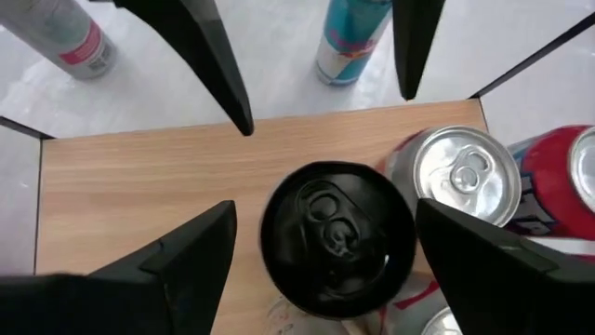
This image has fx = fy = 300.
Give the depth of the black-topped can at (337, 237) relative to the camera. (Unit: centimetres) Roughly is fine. About 10 cm.
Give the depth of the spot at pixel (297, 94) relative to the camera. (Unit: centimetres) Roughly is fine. About 32 cm.
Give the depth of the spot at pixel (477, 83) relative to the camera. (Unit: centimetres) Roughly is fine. About 34 cm.
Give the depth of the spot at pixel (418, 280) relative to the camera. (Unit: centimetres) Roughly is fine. About 15 cm.
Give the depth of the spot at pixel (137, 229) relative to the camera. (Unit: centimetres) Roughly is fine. About 24 cm.
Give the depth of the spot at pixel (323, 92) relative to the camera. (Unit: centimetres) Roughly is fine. About 33 cm.
